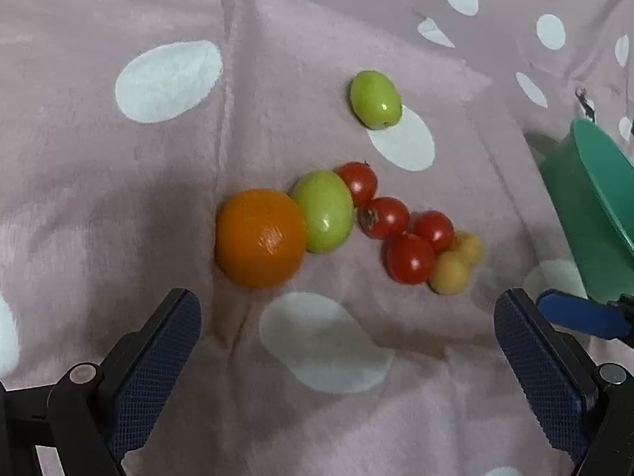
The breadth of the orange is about 4 cm.
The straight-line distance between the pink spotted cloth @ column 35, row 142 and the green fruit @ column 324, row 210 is 16 cm.
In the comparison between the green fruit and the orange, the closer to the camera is the orange.
